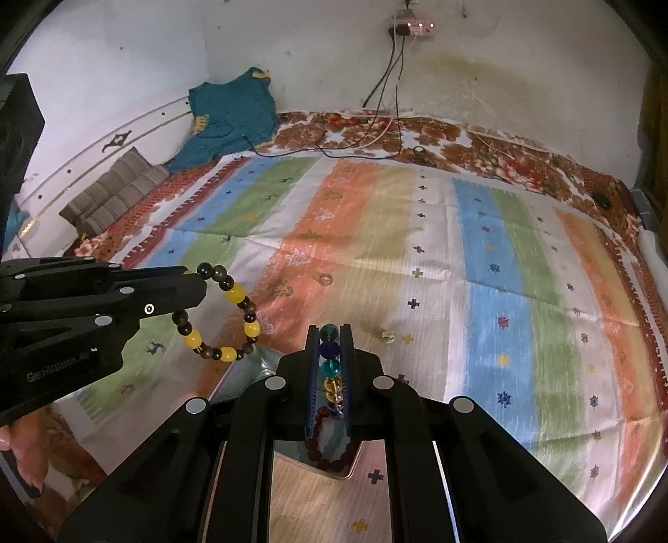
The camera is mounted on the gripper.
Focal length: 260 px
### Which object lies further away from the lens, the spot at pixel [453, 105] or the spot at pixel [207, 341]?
Looks like the spot at pixel [453, 105].

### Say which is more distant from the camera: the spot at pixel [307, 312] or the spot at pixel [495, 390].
The spot at pixel [307, 312] sits farther back.

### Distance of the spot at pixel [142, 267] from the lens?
41.4cm.

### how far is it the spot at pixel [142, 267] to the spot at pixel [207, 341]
My estimate is 26.6cm.

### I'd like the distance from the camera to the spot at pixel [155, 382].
Roughly 25.4cm from the viewpoint.

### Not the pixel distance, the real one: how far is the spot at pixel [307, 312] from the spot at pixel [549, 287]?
Roughly 42.3cm.

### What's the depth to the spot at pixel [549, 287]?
That's 34.0cm.

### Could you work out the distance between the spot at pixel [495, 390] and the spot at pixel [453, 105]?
It comes to 95.0cm.

